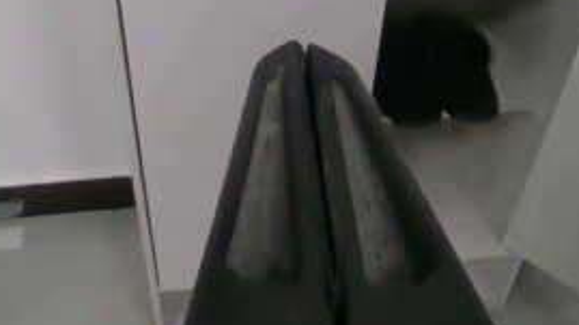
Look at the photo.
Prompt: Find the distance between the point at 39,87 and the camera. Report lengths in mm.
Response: 1024 mm from the camera.

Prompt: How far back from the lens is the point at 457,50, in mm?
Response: Looks like 942 mm.

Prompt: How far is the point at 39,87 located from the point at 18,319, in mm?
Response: Somewhere around 361 mm.

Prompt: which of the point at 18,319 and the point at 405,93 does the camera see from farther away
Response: The farther one is the point at 18,319.

